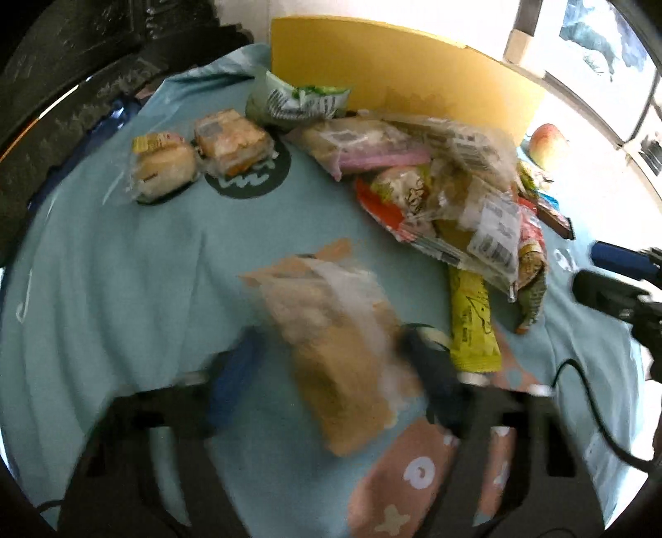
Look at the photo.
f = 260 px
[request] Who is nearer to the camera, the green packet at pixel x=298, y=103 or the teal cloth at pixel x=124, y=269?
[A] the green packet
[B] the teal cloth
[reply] [B] the teal cloth
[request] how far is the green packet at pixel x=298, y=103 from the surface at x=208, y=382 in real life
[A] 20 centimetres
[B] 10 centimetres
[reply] [A] 20 centimetres
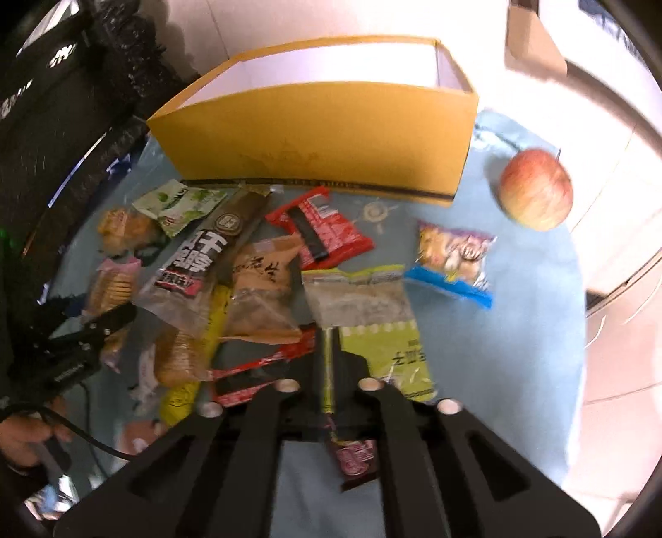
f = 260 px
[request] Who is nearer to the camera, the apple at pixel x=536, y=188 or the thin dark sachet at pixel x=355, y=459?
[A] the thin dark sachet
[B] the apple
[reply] [A] the thin dark sachet
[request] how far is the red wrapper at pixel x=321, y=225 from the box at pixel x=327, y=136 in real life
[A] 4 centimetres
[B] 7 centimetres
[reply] [B] 7 centimetres
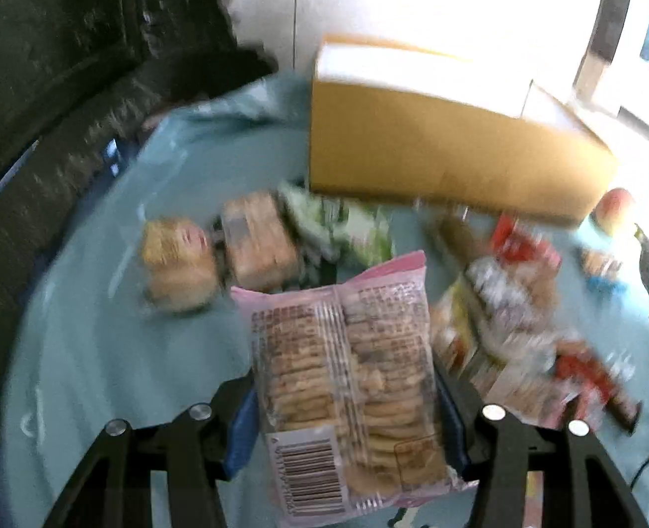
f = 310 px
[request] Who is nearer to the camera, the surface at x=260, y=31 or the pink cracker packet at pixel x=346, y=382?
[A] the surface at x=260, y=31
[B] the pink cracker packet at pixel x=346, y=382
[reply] [B] the pink cracker packet at pixel x=346, y=382
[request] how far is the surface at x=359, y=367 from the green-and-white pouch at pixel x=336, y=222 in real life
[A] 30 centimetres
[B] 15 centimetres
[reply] [B] 15 centimetres
